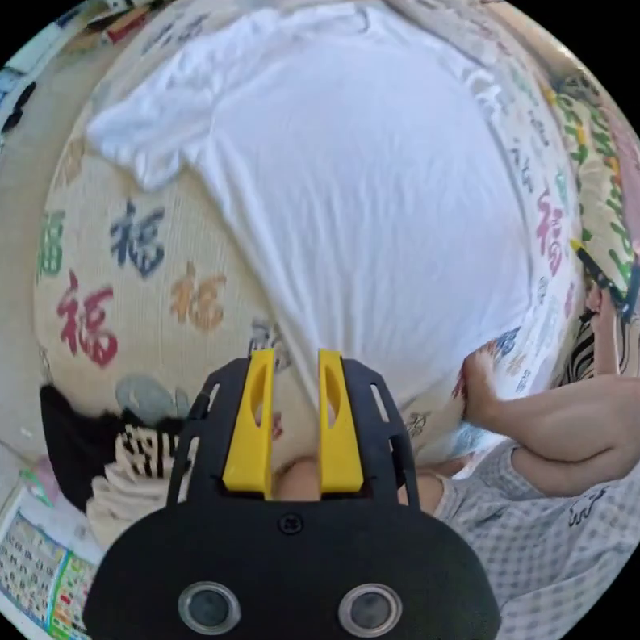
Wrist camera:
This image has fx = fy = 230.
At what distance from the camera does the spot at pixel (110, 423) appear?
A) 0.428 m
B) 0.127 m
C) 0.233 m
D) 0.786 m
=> C) 0.233 m
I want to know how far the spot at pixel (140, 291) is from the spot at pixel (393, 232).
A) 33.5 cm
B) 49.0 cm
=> A) 33.5 cm
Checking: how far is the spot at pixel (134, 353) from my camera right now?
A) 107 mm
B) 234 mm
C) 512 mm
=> B) 234 mm
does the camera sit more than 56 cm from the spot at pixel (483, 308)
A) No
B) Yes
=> A) No
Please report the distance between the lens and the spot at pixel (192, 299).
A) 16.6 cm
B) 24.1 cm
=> B) 24.1 cm
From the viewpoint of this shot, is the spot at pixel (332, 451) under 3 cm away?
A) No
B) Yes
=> A) No
